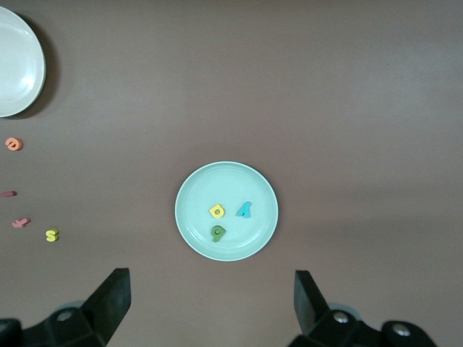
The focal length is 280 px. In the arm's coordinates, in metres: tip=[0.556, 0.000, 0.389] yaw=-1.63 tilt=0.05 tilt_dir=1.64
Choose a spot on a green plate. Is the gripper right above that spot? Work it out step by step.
Green plate: at (227, 183)
Spot straight below the gripper: (236, 180)
Gap right in the image ≈ -0.017 m
Gap up in the image ≈ -0.006 m
Image right, in the arm's axes = (cos(yaw), sin(yaw)) = (cos(-1.63), sin(-1.63)) = (-0.059, -0.998)
Image up, in the arm's axes = (-sin(yaw), cos(yaw)) = (0.998, -0.059)
Move = gap right × image right + gap up × image up = -0.017 × (-0.059, -0.998) + (-0.006) × (0.998, -0.059) = (-0.005, 0.017) m
New position = tip + move = (0.556, 0.000) + (-0.005, 0.017) = (0.551, 0.017) m
Length of the move = √((-0.005)² + 0.017²) = 0.018 m
Lined up (within 0.02 m)? 0.018 < 0.02, so yes
